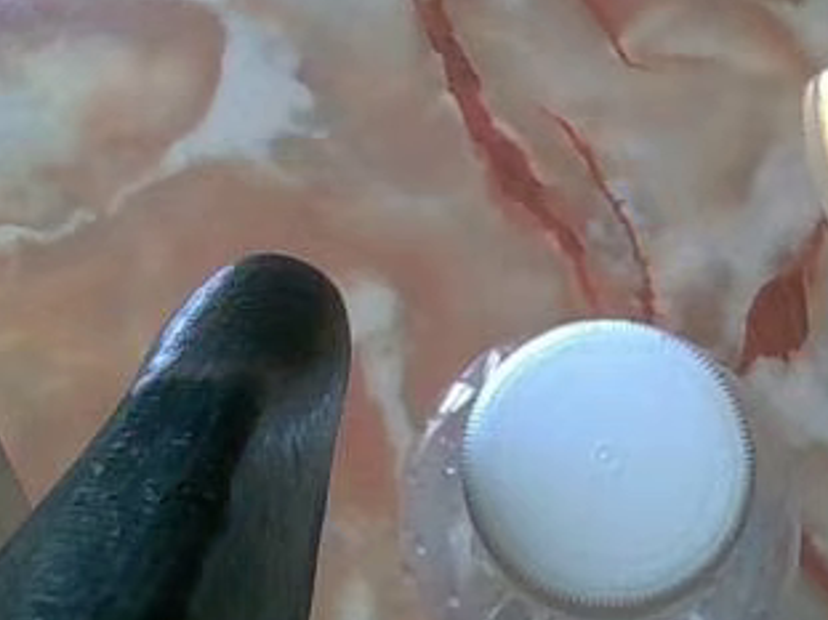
1. Give your best guess for how wide the white cap is. (in cm) Answer in a sentence.
The breadth of the white cap is about 2.9 centimeters.
2. Find the depth of the white cap. (in cm) Answer in a sentence.
The photo places the white cap at a depth of 11.0 centimeters.
